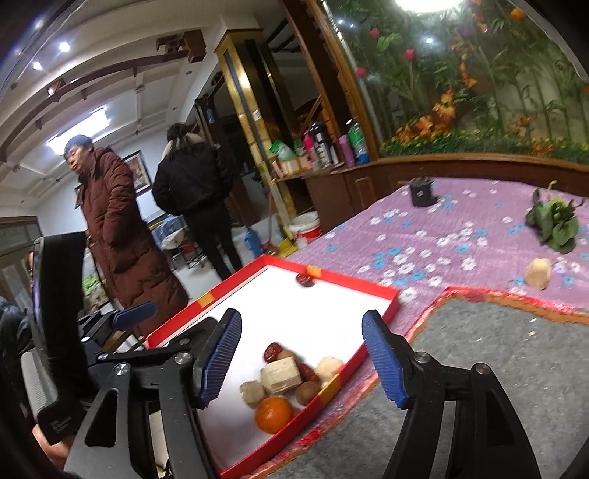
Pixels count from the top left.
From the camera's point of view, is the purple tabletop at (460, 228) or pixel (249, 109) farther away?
Pixel (249, 109).
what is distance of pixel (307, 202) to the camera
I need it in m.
2.337 metres.
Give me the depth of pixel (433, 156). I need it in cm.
103.7 centimetres.
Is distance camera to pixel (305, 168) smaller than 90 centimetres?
No.
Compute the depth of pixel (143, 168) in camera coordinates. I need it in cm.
376.9 centimetres.
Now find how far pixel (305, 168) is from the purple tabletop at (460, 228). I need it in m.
1.816 metres.
